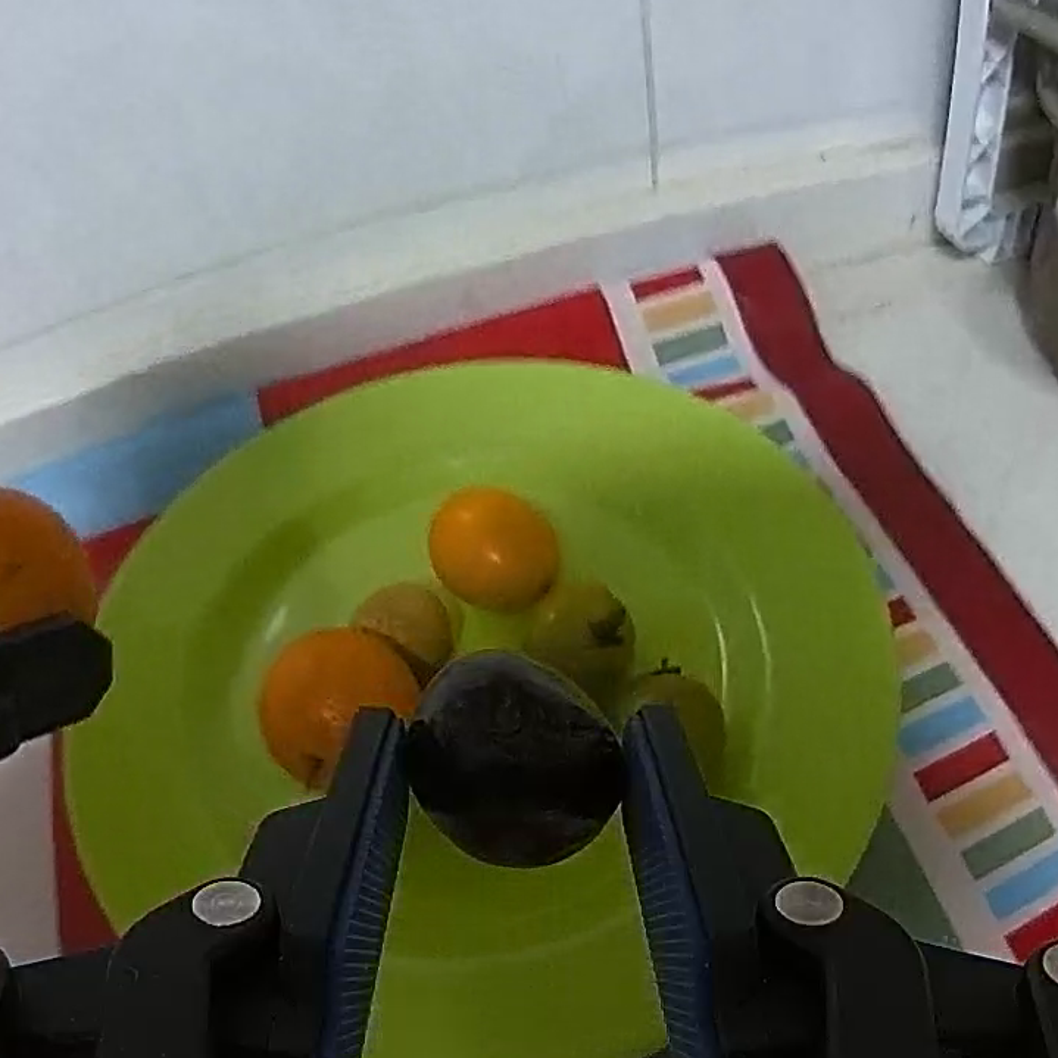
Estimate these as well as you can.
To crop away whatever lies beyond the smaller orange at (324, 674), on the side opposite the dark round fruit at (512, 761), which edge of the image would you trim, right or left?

Left.

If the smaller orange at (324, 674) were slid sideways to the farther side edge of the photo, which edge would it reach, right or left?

Right.

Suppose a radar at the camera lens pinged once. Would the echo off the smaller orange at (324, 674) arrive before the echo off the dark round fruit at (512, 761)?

No.

